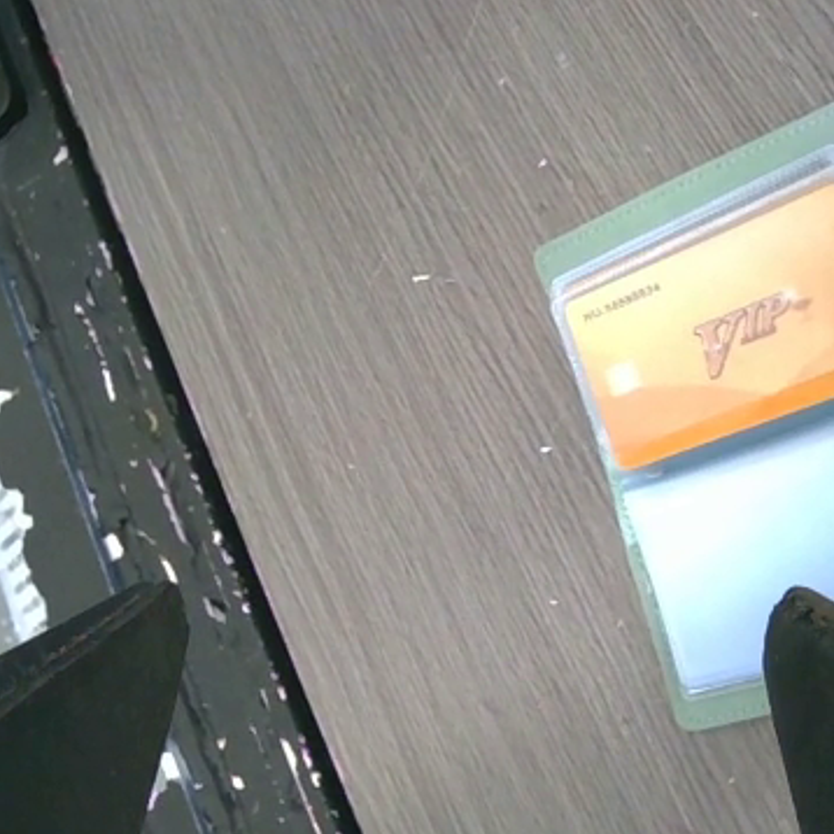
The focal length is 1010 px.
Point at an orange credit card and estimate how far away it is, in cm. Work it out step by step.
Location: (741, 329)
Opposite edges: (700, 240), (767, 419)
Apparent size = √((767 − 700)² + (419 − 240)²) = 191 px
True size ≈ 5.4 cm
Distance from the camera = focal length × true size / apparent size = 1010 × 5.4 / 191 = 28.6 cm
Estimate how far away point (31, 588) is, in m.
0.44
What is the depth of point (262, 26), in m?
0.39
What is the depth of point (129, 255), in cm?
43.1
